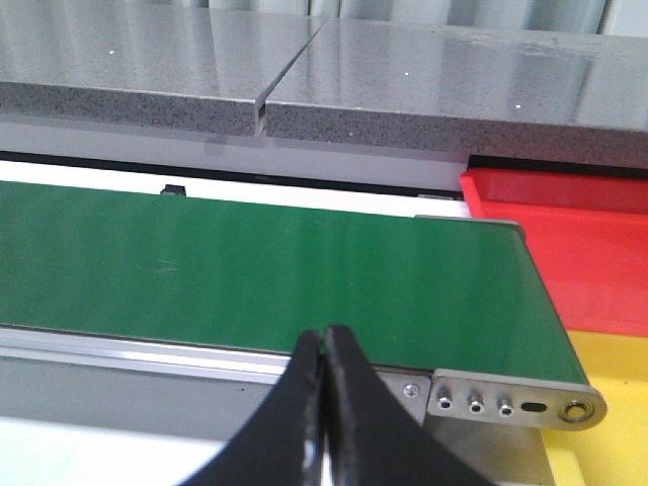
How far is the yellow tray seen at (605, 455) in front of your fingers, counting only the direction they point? 12.3 cm
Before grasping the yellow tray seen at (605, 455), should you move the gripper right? yes
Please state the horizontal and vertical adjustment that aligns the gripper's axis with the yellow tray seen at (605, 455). 15.6 cm to the right; 14.5 cm down
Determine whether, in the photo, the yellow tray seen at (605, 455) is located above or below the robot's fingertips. below
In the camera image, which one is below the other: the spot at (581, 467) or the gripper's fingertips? the spot at (581, 467)
